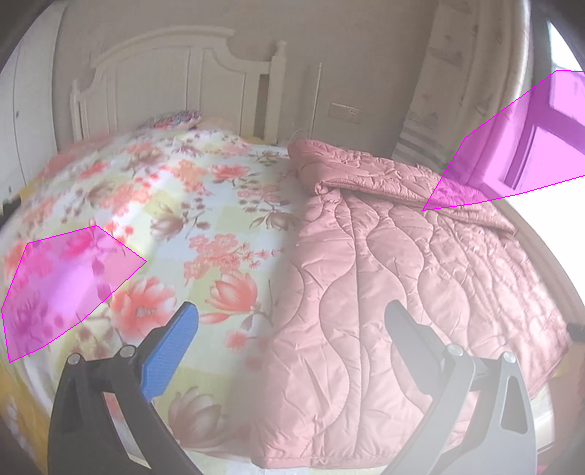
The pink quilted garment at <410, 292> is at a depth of 21.1 centimetres.
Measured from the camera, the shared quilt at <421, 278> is 22.7 centimetres away.
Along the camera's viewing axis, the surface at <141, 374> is 5.5 centimetres out.
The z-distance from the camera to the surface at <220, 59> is 83.2 centimetres.
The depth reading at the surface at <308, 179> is 33.2 centimetres.
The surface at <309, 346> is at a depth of 15.8 centimetres.
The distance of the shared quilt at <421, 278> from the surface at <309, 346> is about 15.7 centimetres.
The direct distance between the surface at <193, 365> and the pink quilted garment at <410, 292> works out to 21.9 centimetres.
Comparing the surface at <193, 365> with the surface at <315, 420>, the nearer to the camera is the surface at <315, 420>.
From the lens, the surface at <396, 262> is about 24.5 centimetres away.
